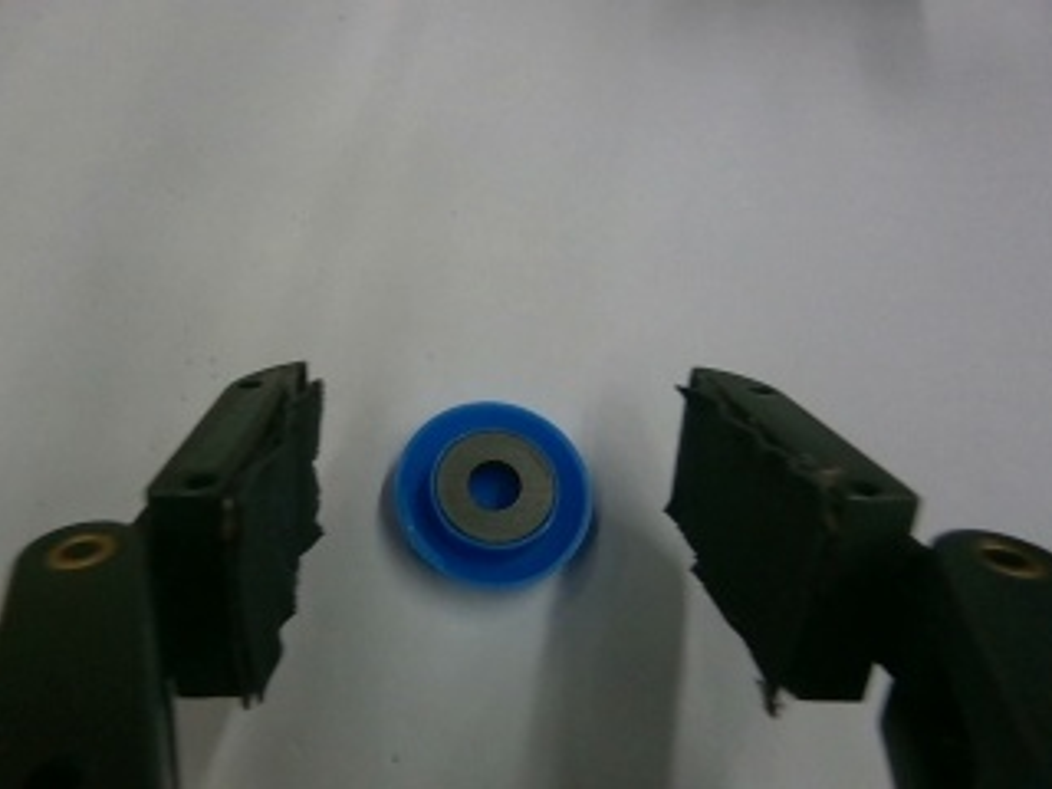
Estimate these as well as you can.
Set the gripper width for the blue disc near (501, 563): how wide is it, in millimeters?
28 mm
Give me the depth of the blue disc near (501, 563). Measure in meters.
0.101 m
